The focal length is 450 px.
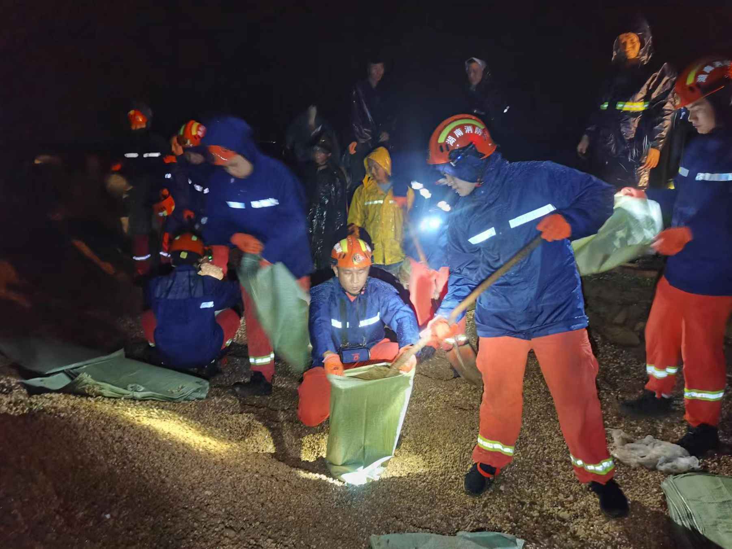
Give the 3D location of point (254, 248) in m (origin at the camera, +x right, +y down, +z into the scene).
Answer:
(-0.94, -0.22, 3.84)

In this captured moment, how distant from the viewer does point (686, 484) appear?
245 centimetres

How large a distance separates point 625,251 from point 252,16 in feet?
27.9

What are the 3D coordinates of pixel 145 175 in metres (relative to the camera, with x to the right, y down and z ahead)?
(-3.04, -1.36, 6.22)

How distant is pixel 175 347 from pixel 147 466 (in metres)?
1.72

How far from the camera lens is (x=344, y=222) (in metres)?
5.29

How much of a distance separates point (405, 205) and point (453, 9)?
498 centimetres

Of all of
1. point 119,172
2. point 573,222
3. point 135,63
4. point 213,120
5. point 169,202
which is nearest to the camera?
point 573,222

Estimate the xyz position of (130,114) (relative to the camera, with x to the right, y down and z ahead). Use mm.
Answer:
(-3274, -2223, 6280)

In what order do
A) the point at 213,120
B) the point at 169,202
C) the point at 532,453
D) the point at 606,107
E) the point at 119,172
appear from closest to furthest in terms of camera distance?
the point at 532,453 → the point at 213,120 → the point at 606,107 → the point at 169,202 → the point at 119,172

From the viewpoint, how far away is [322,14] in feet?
28.6

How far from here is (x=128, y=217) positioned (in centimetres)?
637

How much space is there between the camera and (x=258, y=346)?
4015 millimetres

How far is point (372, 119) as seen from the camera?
5.86m

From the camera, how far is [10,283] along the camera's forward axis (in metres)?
6.12

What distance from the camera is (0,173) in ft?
25.1

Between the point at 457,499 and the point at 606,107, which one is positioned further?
the point at 606,107

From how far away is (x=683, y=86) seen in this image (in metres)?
2.69

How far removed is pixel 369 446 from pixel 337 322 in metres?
0.97

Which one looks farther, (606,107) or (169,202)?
(169,202)

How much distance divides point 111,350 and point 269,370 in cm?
193

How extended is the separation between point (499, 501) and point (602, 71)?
676 cm
